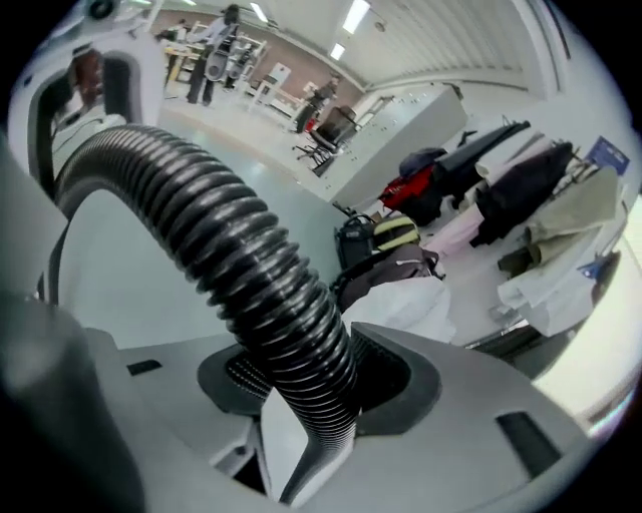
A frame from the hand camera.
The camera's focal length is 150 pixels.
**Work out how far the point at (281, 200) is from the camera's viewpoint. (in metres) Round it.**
0.8 m.

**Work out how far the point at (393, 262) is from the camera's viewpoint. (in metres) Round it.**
0.5 m.

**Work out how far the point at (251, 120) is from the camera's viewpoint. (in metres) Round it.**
2.2 m.

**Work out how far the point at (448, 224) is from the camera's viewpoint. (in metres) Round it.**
0.6 m.

